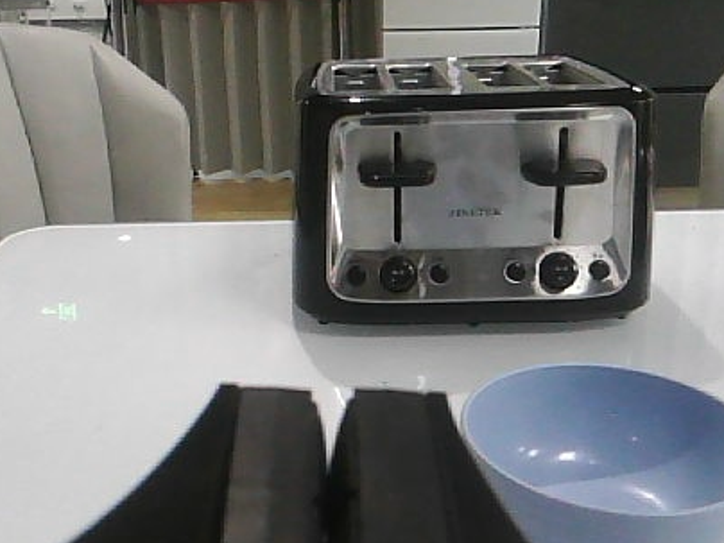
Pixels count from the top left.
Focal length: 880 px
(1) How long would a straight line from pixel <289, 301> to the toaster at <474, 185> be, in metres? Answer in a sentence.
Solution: Pixel <289, 301> and the toaster at <474, 185> sit about 0.188 m from each other.
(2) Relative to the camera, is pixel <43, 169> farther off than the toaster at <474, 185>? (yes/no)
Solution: Yes.
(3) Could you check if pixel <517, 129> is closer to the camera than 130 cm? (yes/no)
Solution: Yes.
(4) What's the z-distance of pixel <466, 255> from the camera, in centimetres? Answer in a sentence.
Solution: The distance from the camera to pixel <466, 255> is 64.6 cm.
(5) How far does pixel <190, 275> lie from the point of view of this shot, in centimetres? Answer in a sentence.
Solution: The estimated depth of pixel <190, 275> from the camera is 78.5 cm.
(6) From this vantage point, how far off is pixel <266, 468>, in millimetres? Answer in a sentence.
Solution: The distance from the camera to pixel <266, 468> is 96 mm.
